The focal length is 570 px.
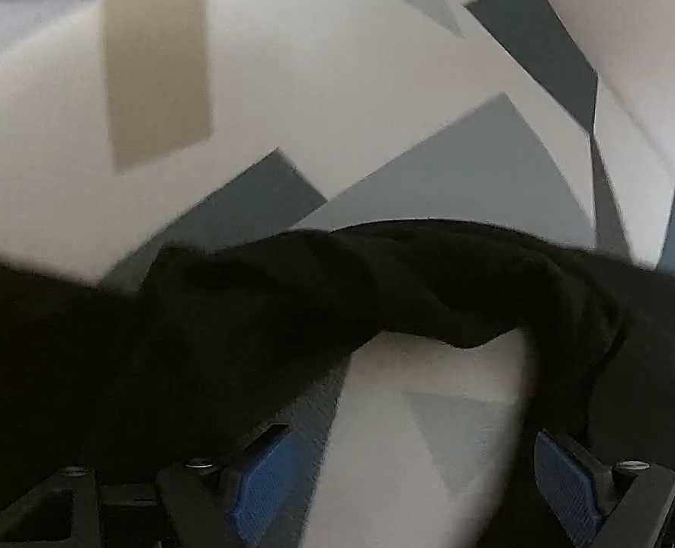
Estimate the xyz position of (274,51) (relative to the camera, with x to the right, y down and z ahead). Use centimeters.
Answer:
(-2.9, -9.5, 23.0)

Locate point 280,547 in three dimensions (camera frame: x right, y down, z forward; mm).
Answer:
(-19, 82, 158)

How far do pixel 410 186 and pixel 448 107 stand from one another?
60 millimetres

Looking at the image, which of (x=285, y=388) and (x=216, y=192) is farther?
(x=216, y=192)

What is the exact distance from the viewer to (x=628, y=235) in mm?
306

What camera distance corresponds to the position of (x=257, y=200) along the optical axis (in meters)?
0.203

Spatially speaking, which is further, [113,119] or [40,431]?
[113,119]

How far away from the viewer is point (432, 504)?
0.606ft

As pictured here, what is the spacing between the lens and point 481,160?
0.265 metres

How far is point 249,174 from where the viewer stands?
0.205 meters

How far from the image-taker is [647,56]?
1.050 ft

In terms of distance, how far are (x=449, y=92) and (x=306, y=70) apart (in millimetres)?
79

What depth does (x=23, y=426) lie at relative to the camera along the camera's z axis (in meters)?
0.137

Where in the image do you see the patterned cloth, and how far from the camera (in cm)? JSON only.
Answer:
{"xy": [490, 158], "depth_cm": 26.9}

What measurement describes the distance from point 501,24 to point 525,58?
26 mm

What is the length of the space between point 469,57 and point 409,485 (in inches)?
8.85

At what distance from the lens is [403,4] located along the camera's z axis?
280 mm

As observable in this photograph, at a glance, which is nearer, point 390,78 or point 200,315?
point 200,315
